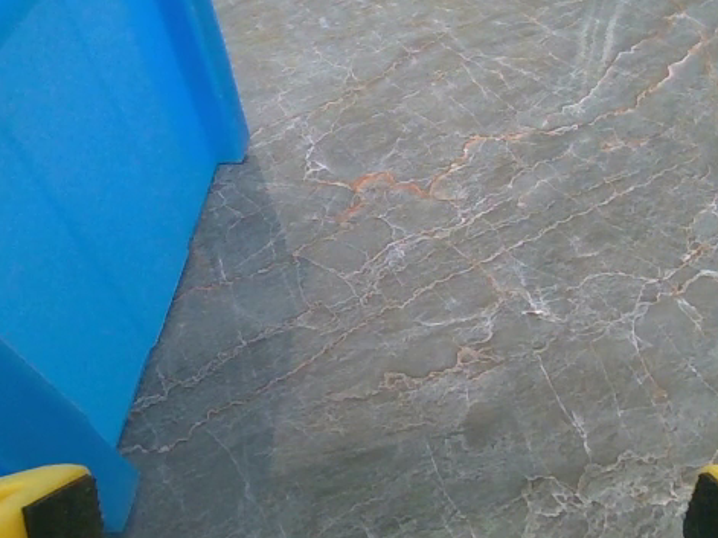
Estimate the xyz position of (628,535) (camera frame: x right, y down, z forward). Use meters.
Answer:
(0.066, 0.065, 0.141)

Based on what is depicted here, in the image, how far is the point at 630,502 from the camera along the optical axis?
14.6 cm

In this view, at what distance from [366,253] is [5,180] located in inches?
4.46

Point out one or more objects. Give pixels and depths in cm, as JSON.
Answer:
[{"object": "bin", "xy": [80, 137], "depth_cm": 14.1}]

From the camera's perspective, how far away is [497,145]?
9.12 inches

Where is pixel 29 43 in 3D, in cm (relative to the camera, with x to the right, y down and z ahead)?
(-6.6, -4.5, 12.2)

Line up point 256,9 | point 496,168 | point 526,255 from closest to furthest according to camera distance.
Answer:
point 526,255, point 496,168, point 256,9

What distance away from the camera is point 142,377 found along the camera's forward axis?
18.4 cm

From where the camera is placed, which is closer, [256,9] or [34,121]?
[34,121]

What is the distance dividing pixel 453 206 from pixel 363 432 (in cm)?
9.0

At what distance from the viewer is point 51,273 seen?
133 millimetres

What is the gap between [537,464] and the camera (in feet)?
0.506

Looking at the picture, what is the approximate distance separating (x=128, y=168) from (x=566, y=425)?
0.456 feet

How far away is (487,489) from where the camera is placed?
152 mm

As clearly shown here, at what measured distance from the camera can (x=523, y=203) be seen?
211 millimetres

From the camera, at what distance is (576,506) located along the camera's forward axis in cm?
14.6

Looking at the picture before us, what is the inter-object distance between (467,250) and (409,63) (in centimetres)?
11.4

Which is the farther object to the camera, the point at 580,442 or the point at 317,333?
the point at 317,333
